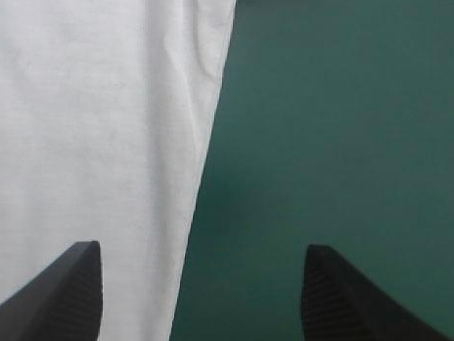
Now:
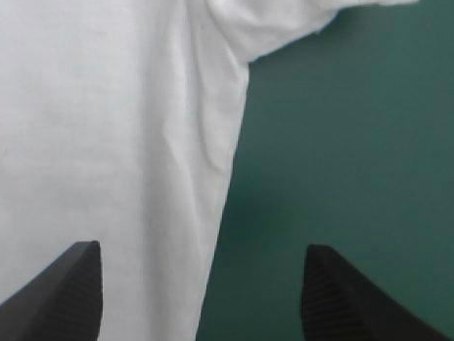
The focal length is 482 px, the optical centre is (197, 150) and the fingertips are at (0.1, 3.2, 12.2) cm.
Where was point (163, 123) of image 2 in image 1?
[163, 35]
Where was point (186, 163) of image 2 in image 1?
[184, 69]
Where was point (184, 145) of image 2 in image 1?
[182, 56]
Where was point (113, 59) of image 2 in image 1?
out of view
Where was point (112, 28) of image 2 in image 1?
out of view
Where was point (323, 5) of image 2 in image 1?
out of view
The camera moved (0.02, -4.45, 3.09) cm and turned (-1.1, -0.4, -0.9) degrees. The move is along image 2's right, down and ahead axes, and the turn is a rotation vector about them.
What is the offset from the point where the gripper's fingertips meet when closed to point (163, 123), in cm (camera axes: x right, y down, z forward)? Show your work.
Same point in image 1: (163, 35)
Lens distortion: small
With the camera's turn undone = (163, 35) rotated by (1.1, 0.4, 0.9) degrees = (168, 25)
Parallax in y = 25 − 123 = -98 px
Pixels from centre = 25 − 150 = -125 px
Depth = (focal length × move down − pixels from centre × move ahead) ÷ parallax = (482 × (-4.45) − (-125) × 3.09) ÷ (-98) = (-2144.9 − (-386.25)) ÷ (-98) = -1758.65 ÷ (-98) = 17.9 cm
Right of the camera = (x − centre x) × depth ÷ focal length = (163 − 197) × 17.9 ÷ 482 = -1.3 cm
Down from the camera = (y − centre y) × depth ÷ focal length = (123 − 150) × 17.9 ÷ 482 = -1.0 cm
From the fingertips = (right, down, depth) − fingertips = (-1.3, -1.0, 17.9) − (0.1, 3.2, 12.2) = (-1.4, -4.2, 5.7) cm
Would the fingertips close on that exact spot? no
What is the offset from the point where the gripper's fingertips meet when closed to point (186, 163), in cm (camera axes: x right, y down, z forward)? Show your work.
Same point in image 1: (184, 69)
Lens distortion: small
With the camera's turn undone = (184, 69) rotated by (1.1, 0.4, 0.9) degrees = (189, 59)
Parallax in y = 59 − 163 = -104 px
Pixels from centre = 59 − 150 = -91 px
Depth = (focal length × move down − pixels from centre × move ahead) ÷ parallax = (482 × (-4.45) − (-91) × 3.09) ÷ (-104) = (-2144.9 − (-281.19)) ÷ (-104) = -1863.71 ÷ (-104) = 17.9 cm
Right of the camera = (x − centre x) × depth ÷ focal length = (186 − 197) × 17.9 ÷ 482 = -0.4 cm
Down from the camera = (y − centre y) × depth ÷ focal length = (163 − 150) × 17.9 ÷ 482 = 0.5 cm
From the fingertips = (right, down, depth) − fingertips = (-0.4, 0.5, 17.9) − (0.1, 3.2, 12.2) = (-0.5, -2.7, 5.7) cm
Would the fingertips close on that exact spot? no
